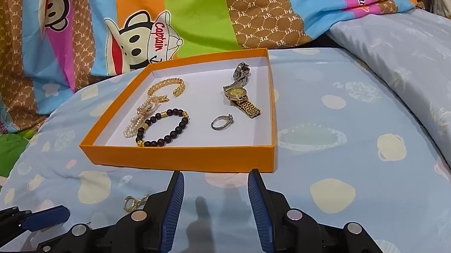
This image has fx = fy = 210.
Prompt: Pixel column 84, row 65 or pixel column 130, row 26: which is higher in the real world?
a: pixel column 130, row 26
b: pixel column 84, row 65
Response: a

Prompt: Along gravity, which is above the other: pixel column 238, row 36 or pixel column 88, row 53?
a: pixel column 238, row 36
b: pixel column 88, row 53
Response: b

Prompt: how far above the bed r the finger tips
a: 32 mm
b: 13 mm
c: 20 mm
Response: a

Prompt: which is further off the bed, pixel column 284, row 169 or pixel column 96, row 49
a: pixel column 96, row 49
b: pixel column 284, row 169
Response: a

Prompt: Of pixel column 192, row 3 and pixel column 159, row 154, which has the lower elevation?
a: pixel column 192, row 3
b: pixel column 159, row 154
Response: b

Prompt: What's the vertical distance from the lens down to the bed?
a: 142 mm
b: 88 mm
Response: a

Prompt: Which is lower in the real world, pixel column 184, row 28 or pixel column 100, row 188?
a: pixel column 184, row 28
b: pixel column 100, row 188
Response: b

